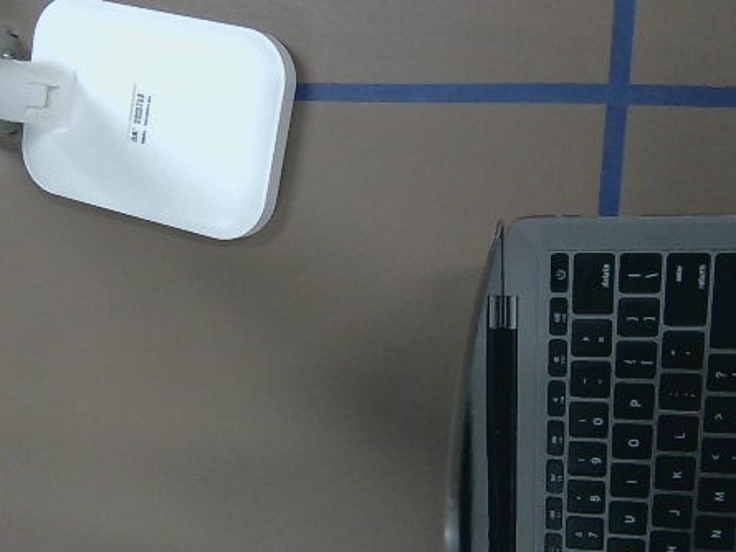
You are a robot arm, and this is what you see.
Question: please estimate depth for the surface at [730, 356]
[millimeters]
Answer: ~355 millimetres

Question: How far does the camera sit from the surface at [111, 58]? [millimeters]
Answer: ~458 millimetres

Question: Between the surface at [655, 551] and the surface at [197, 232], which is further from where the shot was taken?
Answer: The surface at [197, 232]

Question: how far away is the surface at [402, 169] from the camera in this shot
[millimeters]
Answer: ~421 millimetres

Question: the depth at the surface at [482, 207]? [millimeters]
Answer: ~407 millimetres

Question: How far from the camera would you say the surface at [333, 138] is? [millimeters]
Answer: ~433 millimetres

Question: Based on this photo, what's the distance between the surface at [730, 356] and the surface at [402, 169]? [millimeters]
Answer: ~190 millimetres

